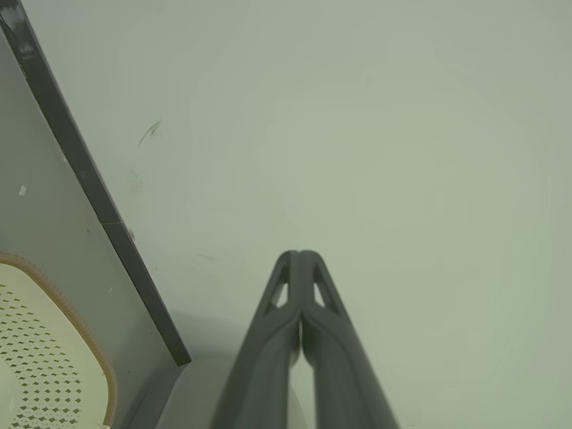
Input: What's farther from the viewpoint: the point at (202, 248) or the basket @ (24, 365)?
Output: point at (202, 248)
